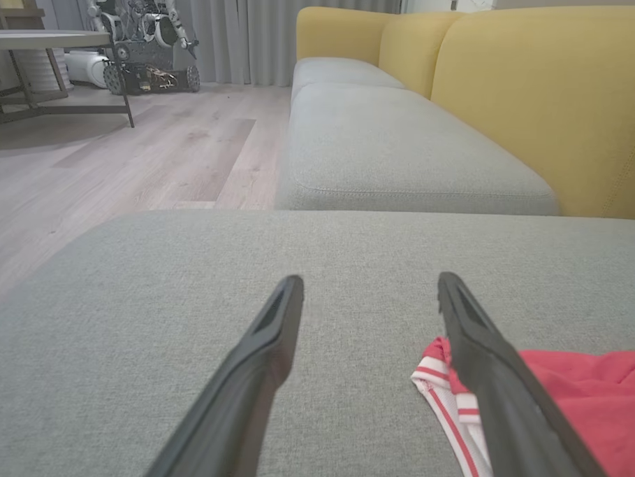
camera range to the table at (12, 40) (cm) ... 149.8
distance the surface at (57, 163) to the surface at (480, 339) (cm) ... 190.1
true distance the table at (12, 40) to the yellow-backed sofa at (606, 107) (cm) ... 205.3
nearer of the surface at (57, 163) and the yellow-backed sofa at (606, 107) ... yellow-backed sofa at (606, 107)
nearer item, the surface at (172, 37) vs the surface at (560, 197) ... surface at (560, 197)
